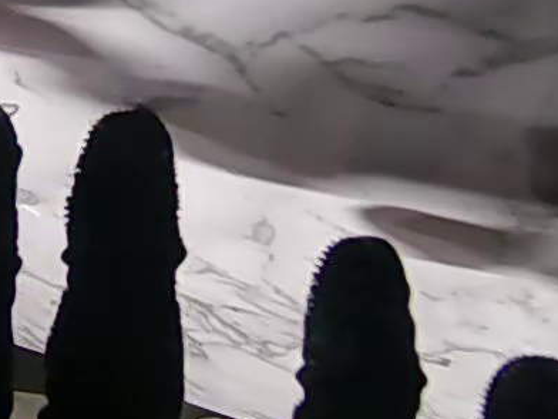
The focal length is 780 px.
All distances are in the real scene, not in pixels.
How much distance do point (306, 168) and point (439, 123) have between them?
3.1cm

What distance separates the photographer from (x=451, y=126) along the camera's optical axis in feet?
0.378

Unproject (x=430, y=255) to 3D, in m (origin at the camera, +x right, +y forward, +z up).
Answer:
(0.028, 0.162, -0.009)

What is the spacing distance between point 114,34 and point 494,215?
2.70 inches

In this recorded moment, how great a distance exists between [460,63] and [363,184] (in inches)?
1.69

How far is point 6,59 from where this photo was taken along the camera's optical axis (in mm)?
131

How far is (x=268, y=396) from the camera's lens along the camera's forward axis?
401 millimetres

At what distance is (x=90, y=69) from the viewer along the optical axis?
0.126m

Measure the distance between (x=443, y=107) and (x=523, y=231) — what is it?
3.9 centimetres

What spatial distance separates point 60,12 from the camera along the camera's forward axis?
0.111 m

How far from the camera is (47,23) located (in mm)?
115

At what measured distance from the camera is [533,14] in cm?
8.9

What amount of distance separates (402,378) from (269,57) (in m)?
0.056

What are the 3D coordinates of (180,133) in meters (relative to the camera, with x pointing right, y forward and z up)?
(-0.018, 0.141, 0.014)

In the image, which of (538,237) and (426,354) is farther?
(426,354)

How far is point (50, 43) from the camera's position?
12.1 centimetres

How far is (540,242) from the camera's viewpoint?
0.470 ft

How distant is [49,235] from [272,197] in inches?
4.32

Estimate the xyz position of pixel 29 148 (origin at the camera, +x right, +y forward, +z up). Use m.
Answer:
(-0.057, 0.170, 0.014)
